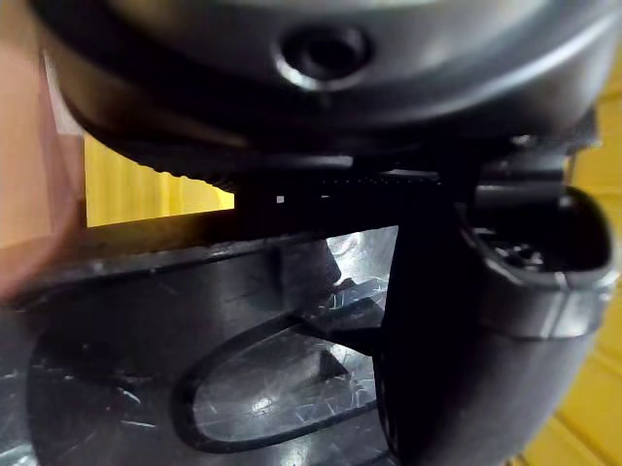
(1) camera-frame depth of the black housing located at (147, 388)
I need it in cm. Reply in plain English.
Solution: 11.5 centimetres, roughly.
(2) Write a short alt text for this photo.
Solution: Close-up of scratched, shiny black parts in front of a yellow surface.
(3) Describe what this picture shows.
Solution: A blurry close view shows dark, glossy parts with a rounded piece at the top, a thick cylinder-like piece at the right, a scuffed black surface below, and yellow behind them.
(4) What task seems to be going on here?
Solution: Unclear, perhaps handling a black device
